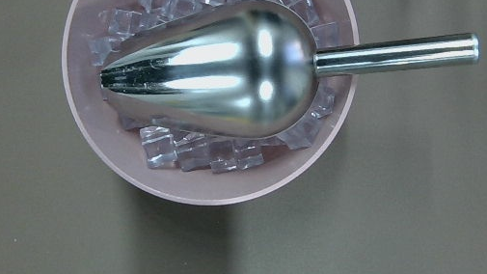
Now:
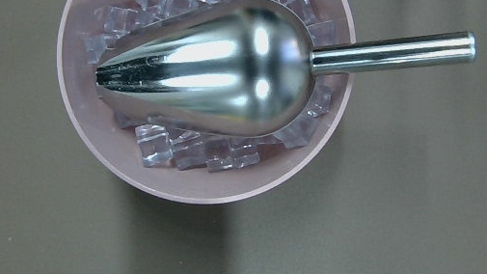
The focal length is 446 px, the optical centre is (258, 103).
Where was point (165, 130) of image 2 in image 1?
[169, 132]
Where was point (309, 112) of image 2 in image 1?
[312, 113]
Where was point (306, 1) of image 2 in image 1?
[309, 3]
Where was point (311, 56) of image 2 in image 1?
[315, 58]
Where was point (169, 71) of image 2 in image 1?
[173, 73]
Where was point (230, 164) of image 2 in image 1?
[234, 165]
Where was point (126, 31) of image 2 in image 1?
[131, 33]
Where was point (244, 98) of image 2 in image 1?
[248, 100]
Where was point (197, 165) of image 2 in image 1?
[201, 166]
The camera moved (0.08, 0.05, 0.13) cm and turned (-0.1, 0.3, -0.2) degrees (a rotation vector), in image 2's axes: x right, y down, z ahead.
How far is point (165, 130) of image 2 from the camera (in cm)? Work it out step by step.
Match in image 1: (169, 132)
Lens distortion: small
Without the rotation = (169, 132) rotated by (0.1, -0.3, 0.2) degrees = (166, 131)
Disparity in x = 166 − 165 = 1 px, too small to triangulate
Estimated depth ≈ 32.7 cm
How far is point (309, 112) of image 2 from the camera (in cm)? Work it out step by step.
Match in image 1: (312, 113)
Lens distortion: small
Without the rotation = (312, 113) rotated by (0.1, -0.3, 0.2) degrees = (310, 112)
Disparity in x = 310 − 309 = 1 px, too small to triangulate
Estimated depth ≈ 31.6 cm
